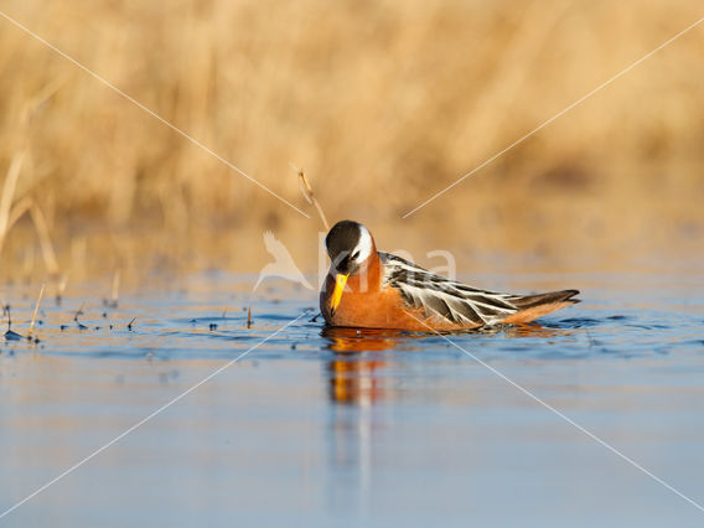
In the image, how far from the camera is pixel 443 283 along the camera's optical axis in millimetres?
10239

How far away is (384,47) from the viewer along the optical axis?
1800cm

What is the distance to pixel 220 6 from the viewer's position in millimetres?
16773

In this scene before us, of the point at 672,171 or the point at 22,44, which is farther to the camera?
the point at 672,171

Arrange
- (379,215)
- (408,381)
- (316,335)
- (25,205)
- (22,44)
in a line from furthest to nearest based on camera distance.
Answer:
1. (379,215)
2. (22,44)
3. (25,205)
4. (316,335)
5. (408,381)

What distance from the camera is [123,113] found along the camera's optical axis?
1659 centimetres

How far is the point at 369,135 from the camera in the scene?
17.5 m

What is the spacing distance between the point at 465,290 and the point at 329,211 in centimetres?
736

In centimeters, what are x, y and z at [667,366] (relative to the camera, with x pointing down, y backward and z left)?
(66, -813, -203)

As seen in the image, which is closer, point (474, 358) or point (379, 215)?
point (474, 358)

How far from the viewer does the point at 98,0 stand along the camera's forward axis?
1662 cm

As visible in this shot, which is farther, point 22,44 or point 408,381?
point 22,44

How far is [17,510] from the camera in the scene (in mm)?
5142

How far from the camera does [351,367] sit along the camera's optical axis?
319 inches

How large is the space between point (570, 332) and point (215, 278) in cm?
456

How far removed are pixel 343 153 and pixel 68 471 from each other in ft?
39.8

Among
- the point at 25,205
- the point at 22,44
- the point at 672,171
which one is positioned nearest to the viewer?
the point at 25,205

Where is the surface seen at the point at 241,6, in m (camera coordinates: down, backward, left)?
(-3.44, -16.91, 1.49)

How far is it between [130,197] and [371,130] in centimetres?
343

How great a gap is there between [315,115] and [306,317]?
7.05m

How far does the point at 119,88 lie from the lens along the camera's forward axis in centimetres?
1651

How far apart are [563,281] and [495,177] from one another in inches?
383

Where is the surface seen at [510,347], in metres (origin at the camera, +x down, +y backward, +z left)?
(0.59, -8.91, -1.12)
